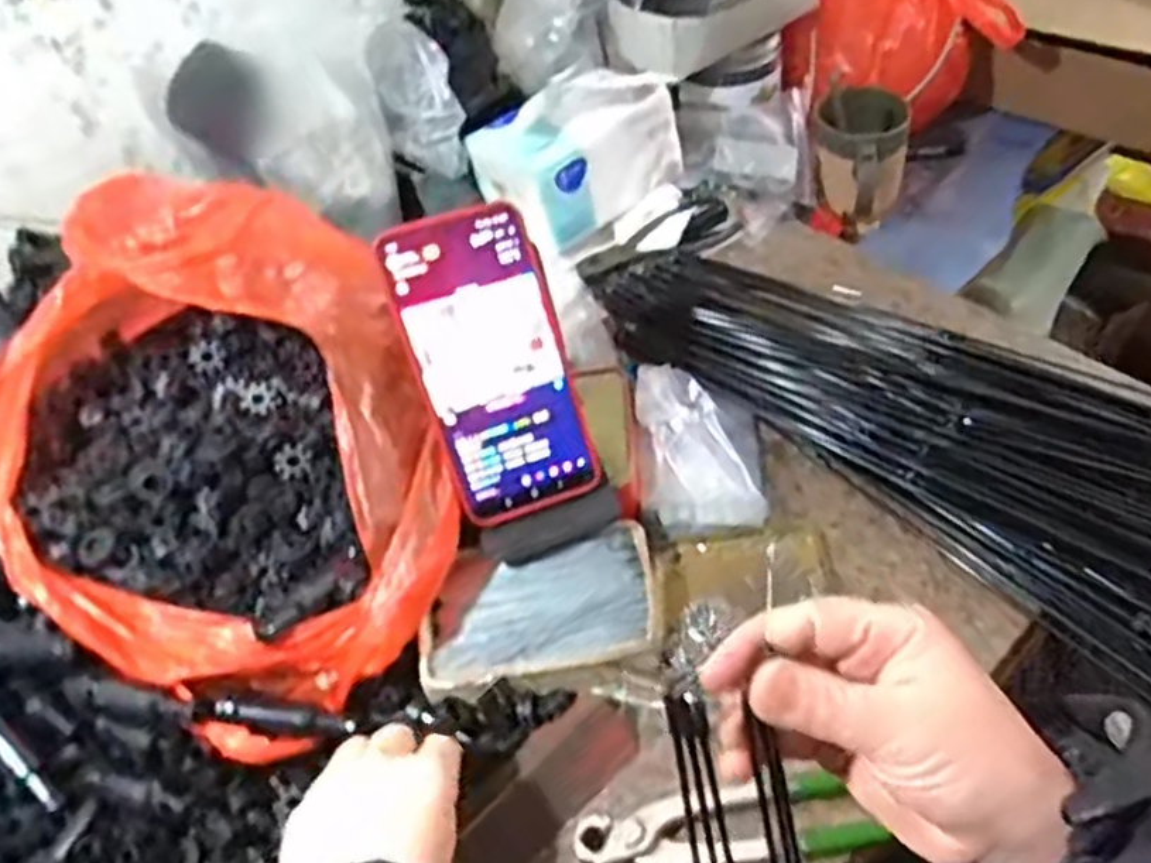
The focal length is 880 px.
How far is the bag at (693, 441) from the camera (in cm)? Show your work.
Edge pixels: (672, 368), (672, 540)
Physical size parallel to the image plane ≈ 10.8 cm
Size in the image = 540 - 368 = 172 px
Distance = focal length * physical size / size in the image = 880 * 10.8 / 172 = 55.3 cm
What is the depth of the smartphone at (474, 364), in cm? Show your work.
Edge pixels: (443, 213), (542, 509)
Physical size parallel to the image plane ≈ 16.6 cm
Size in the image = sqrt((542 - 443)^2 + (509 - 213)^2) = 312 px
Distance = focal length * physical size / size in the image = 880 * 16.6 / 312 = 46.8 cm
